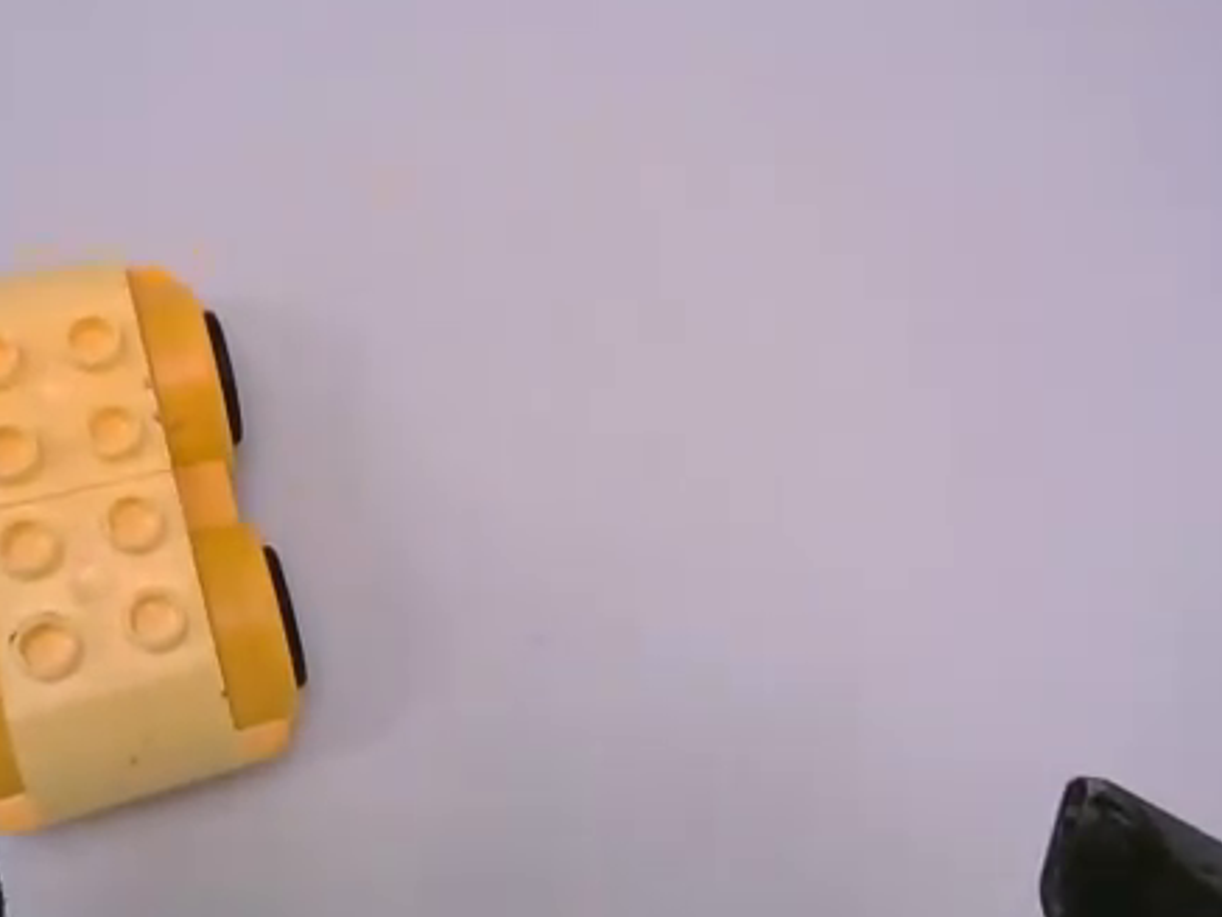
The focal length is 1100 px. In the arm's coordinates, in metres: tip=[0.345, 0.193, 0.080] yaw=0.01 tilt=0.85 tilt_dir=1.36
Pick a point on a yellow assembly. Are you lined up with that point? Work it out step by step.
Yellow assembly: pixel (104, 650)
Going straight down, the gripper lands at: (367, 862)
Gap right in the image ≈ -0.046 m
Gap up in the image ≈ 0.030 m
Image right, in the arm's axes = (cos(yaw), sin(yaw)) = (cos(0.01), sin(0.01)) = (1.000, 0.010)
Image up, in the arm's axes = (-sin(yaw), cos(yaw)) = (-0.010, 1.000)
Move = gap right × image right + gap up × image up = -0.046 × (1.000, 0.010) + 0.030 × (-0.010, 1.000) = (-0.046, 0.030) m
New position = tip + move = (0.345, 0.193) + (-0.046, 0.030) = (0.299, 0.223) m
Length of the move = √((-0.046)² + 0.030²) = 0.055 m
Lined up (within 0.02 m)? 0.055 ≥ 0.02, so no
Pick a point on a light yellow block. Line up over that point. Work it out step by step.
Light yellow block: pixel (43, 356)
Going straight down, the gripper lands at: (367, 862)
Gap right in the image ≈ -0.061 m
Gap up in the image ≈ 0.078 m
Image right, in the arm's axes = (cos(yaw), sin(yaw)) = (cos(0.01), sin(0.01)) = (1.000, 0.010)
Image up, in the arm's axes = (-sin(yaw), cos(yaw)) = (-0.010, 1.000)
Move = gap right × image right + gap up × image up = -0.061 × (1.000, 0.010) + 0.078 × (-0.010, 1.000) = (-0.062, 0.077) m
New position = tip + move = (0.345, 0.193) + (-0.062, 0.077) = (0.283, 0.270) m
Length of the move = √((-0.062)² + 0.077²) = 0.099 m
Lined up to begin with (within 0.02 m)? 0.099 ≥ 0.02, so no
